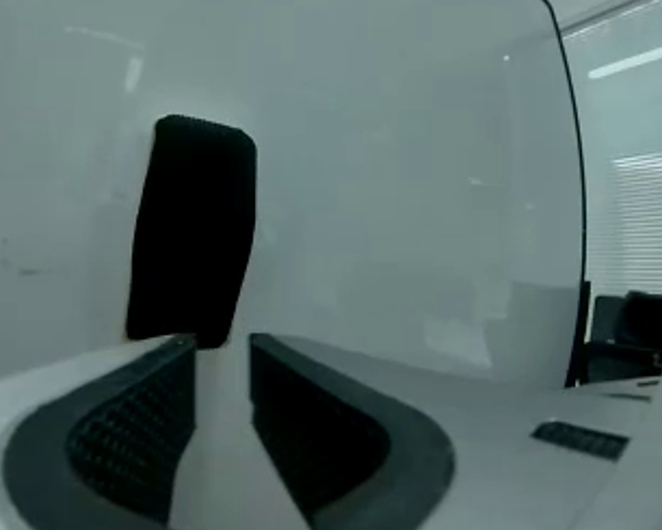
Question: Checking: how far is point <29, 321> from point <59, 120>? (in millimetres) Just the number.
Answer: 101

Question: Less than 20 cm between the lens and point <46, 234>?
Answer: Yes.

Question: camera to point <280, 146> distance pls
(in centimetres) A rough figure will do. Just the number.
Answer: 18

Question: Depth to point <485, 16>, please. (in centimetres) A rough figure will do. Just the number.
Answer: 34

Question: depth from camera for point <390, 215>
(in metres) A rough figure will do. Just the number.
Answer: 0.24

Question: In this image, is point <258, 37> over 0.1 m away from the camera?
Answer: Yes.

